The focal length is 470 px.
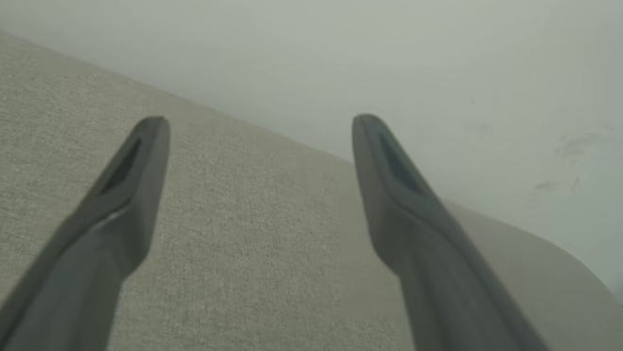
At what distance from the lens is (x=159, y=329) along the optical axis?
0.841ft

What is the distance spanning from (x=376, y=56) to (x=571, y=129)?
39.8 centimetres

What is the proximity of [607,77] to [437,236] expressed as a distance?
2.763 ft

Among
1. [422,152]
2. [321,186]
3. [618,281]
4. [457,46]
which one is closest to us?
[321,186]

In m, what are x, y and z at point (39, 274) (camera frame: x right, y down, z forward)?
(-0.041, 0.015, 0.069)

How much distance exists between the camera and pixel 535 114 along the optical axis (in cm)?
77.7

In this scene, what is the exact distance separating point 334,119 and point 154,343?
495mm

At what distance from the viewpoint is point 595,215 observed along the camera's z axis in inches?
38.33

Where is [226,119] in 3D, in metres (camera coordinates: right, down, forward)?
(-0.089, -0.058, 0.473)

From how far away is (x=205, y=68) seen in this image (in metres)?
0.604

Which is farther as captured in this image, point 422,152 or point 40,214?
point 422,152

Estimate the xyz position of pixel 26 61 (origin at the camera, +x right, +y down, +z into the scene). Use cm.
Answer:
(-24.7, -9.6, 37.1)

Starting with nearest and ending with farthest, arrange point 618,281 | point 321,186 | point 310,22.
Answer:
point 321,186, point 310,22, point 618,281

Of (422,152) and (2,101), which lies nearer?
(2,101)

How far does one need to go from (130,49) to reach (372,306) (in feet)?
1.400

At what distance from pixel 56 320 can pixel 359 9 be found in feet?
1.947

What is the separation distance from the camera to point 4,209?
0.252 meters

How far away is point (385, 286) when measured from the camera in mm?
391

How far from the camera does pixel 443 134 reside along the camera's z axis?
30.00 inches

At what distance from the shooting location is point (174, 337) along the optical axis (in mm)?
258

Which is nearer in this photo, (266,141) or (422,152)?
(266,141)

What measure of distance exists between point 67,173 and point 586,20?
0.727m

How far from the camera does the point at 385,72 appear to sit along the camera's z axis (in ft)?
2.191
